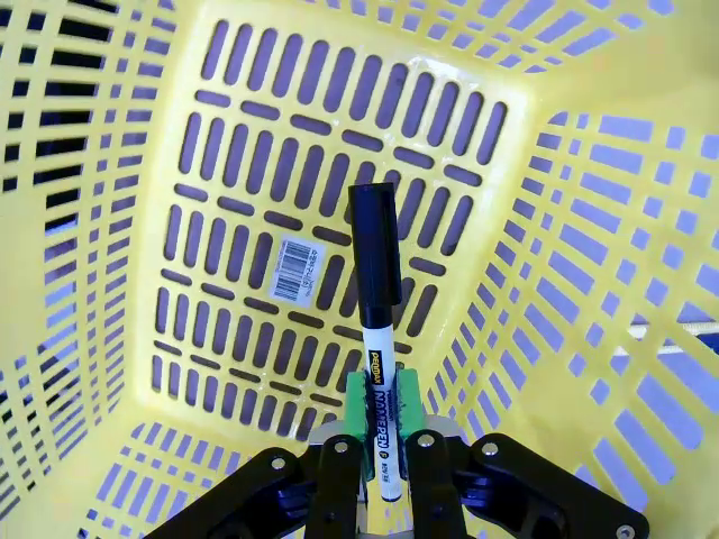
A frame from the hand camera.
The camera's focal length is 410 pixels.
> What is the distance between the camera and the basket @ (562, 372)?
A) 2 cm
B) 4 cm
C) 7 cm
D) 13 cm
D
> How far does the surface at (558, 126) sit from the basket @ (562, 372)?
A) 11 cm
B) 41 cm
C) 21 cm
A
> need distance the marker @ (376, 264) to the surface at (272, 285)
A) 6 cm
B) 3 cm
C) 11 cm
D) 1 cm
C
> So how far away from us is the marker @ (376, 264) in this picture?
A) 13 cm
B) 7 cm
A
